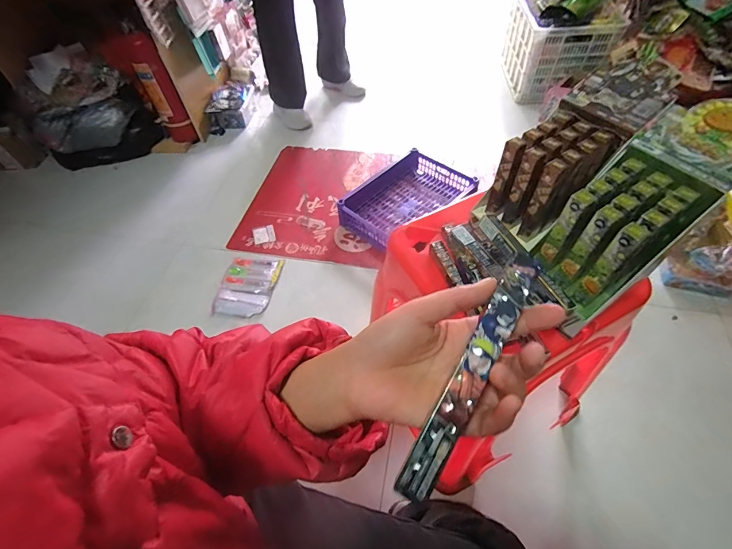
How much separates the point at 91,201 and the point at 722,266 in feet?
7.282

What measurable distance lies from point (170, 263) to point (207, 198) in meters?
0.327

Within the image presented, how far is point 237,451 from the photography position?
270mm

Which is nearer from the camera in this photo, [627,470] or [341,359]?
[341,359]

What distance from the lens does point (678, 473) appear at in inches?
29.00

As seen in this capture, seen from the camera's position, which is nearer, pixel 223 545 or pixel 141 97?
pixel 223 545

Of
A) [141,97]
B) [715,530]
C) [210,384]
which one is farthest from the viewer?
[141,97]

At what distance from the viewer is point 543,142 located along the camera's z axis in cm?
42.8

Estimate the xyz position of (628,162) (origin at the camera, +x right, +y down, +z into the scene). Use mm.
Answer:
(285, -122, 393)

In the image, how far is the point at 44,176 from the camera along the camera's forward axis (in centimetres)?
165.8

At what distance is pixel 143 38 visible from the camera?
1.341 meters

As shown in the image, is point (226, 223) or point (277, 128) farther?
point (277, 128)

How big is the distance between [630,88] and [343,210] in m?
0.861

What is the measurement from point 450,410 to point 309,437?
0.107 meters

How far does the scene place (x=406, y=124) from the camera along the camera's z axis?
1.985 meters

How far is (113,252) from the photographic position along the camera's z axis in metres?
1.327

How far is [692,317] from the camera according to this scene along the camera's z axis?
3.166 ft

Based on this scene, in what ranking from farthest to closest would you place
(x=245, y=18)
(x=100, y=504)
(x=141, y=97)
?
(x=245, y=18) > (x=141, y=97) > (x=100, y=504)

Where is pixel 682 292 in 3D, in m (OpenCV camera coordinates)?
(0.880, 0.049, 1.009)

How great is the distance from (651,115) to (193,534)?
1.885 ft

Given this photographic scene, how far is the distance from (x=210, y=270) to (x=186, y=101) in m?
0.899

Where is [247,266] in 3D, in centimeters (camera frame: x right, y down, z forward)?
(-39.0, -2.7, 119.2)

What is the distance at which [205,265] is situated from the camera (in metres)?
1.282
